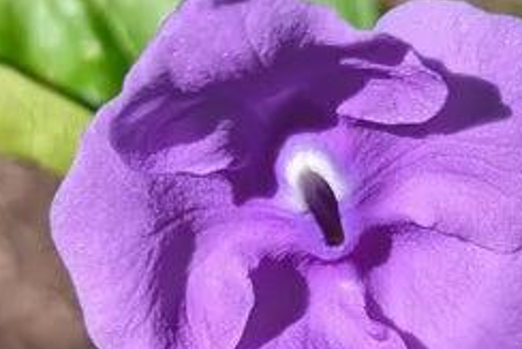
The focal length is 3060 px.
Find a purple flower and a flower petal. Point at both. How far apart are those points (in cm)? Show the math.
Purple flower: at (326, 219), depth ≈ 24.2 cm
Flower petal: at (259, 82), depth ≈ 23.0 cm
Offset across the image ≈ 1.1 cm
Depth offset = 24.2 − 23.0 = 1.2 cm
Total distance = √(offset across the image² + depth offset²) = √(1.1² + 1.2²) = 1.6 cm
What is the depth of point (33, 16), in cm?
25.9
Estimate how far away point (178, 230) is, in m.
0.235
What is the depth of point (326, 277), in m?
0.240
